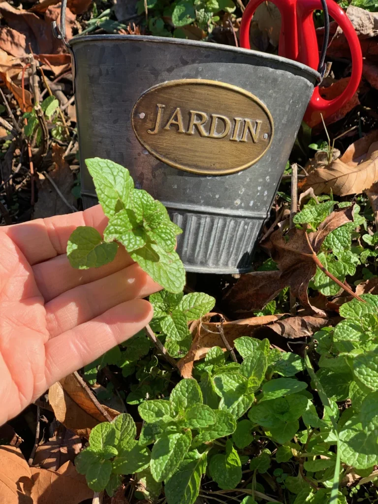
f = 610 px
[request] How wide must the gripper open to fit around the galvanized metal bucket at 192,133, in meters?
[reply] 0.154
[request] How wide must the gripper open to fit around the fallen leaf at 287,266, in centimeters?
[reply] 6.5
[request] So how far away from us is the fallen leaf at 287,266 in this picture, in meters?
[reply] 0.411
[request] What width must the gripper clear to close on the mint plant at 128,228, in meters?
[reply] 0.056
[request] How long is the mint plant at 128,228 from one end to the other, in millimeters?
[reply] 85
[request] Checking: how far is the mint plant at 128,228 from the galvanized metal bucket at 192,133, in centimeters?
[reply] 8.3
